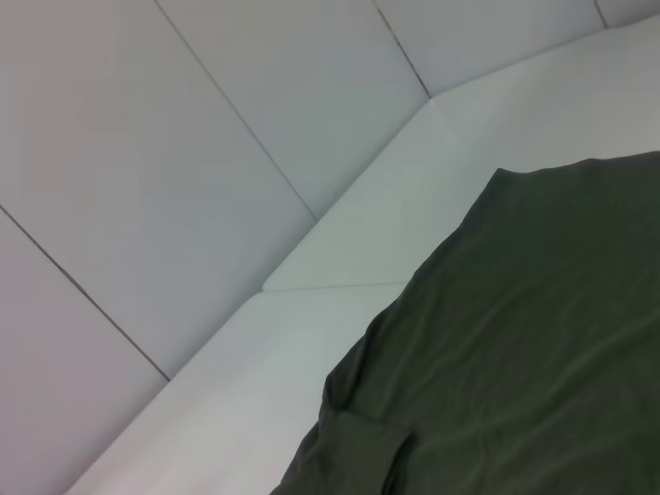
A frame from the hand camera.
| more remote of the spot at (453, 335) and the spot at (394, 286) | The spot at (394, 286). |
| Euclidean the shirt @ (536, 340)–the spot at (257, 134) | 29 inches. |
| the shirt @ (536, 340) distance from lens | 20 inches. |
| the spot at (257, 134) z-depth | 44 inches. |
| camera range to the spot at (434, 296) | 26 inches. |
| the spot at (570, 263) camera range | 22 inches. |
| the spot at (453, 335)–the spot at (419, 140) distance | 26 inches. |
